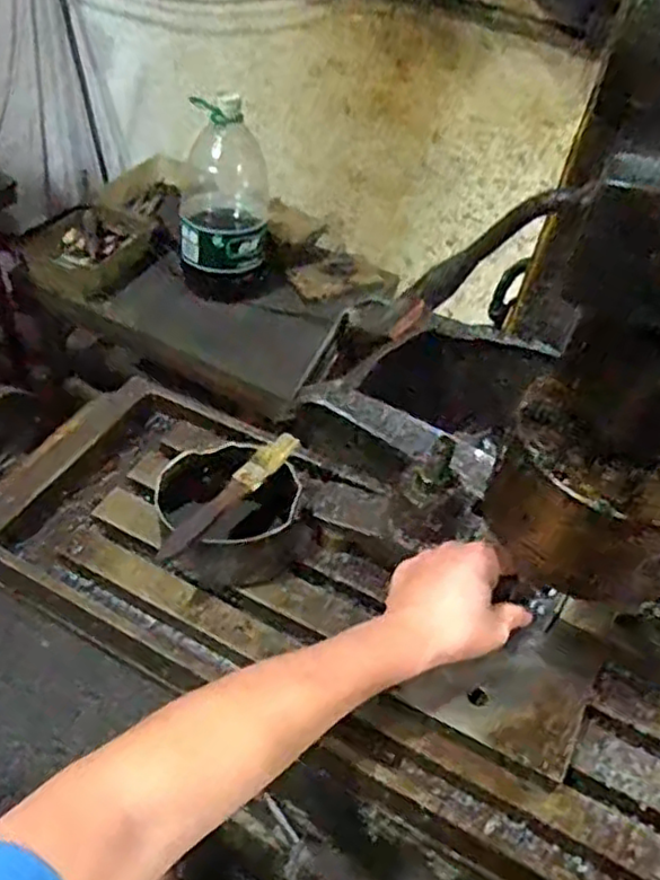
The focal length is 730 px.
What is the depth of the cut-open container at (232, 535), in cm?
57.8
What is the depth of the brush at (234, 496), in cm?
55.7
